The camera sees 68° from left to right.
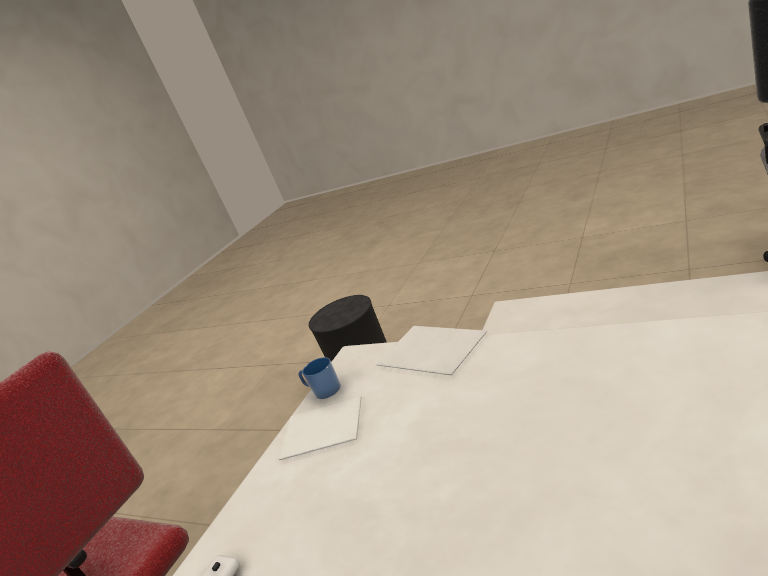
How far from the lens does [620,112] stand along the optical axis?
19.098ft

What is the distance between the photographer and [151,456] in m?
3.224

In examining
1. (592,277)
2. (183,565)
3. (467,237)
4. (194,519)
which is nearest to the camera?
(183,565)

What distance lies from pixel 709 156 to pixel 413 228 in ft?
7.628

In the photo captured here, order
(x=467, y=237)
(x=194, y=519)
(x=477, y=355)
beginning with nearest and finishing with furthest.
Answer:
(x=477, y=355) → (x=194, y=519) → (x=467, y=237)

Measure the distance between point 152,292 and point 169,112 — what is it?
2.102 metres

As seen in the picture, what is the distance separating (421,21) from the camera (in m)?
6.114

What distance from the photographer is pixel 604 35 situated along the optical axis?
5527 mm

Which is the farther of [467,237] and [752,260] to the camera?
[467,237]

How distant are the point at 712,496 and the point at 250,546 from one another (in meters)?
0.923

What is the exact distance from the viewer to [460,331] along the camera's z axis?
1.730 metres

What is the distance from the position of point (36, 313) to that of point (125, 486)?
13.497ft

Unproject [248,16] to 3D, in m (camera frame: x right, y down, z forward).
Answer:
(-1.625, -3.255, 6.850)

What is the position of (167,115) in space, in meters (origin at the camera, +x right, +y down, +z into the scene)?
(-2.454, -1.955, 6.476)

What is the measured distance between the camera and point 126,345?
16.574 ft

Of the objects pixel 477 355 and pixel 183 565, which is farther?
pixel 477 355

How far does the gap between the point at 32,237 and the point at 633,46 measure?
5815mm

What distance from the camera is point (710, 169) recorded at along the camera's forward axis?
12.858 feet

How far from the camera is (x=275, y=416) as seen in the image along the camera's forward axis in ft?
10.256

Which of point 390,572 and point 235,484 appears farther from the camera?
point 235,484

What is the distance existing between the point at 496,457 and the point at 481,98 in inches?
223.74

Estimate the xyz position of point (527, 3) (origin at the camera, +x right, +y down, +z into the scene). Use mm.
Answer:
(1417, -2809, 5640)

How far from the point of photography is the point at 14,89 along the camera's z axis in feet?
16.556
